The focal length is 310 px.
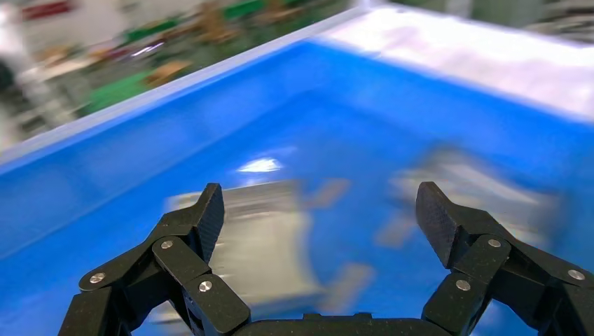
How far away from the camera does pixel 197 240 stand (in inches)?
4.74

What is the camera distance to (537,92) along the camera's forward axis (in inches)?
17.02

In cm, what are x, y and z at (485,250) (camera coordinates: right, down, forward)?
(6.1, 2.6, 9.9)

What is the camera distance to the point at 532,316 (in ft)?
0.322

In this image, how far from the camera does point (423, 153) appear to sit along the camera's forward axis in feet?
1.161

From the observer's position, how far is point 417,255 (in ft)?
0.846

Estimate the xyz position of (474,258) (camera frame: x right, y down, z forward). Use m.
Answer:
(0.056, 0.027, 0.096)

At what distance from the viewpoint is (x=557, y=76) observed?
0.453m

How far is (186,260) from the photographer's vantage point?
0.322 feet

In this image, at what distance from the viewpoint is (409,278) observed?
0.799 feet

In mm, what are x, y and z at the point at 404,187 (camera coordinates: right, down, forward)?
(112, 16, 319)

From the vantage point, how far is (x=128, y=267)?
9.7 cm

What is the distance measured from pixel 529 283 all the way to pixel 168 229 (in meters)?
0.125
